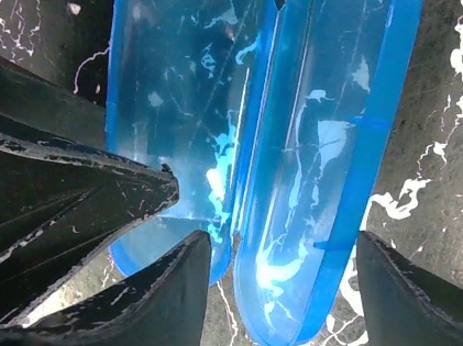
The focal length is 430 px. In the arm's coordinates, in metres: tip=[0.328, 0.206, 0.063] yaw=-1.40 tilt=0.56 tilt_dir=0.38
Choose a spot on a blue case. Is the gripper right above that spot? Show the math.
Blue case: at (266, 107)
Where the gripper would land: (298, 194)
Offset right in the image ≈ -0.013 m
Offset up in the image ≈ 0.040 m
Image right, in the arm's axes = (cos(yaw), sin(yaw)) = (cos(-1.40), sin(-1.40)) = (0.170, -0.985)
Image up, in the arm's axes = (-sin(yaw), cos(yaw)) = (0.985, 0.170)
Move = offset right × image right + offset up × image up = -0.013 × (0.170, -0.985) + 0.040 × (0.985, 0.170) = (0.037, 0.020) m
New position = tip + move = (0.328, 0.206) + (0.037, 0.020) = (0.365, 0.226) m
Distance to move = √(0.037² + 0.020²) = 0.042 m
Lined up (within 0.02 m)? 0.042 ≥ 0.02, so no
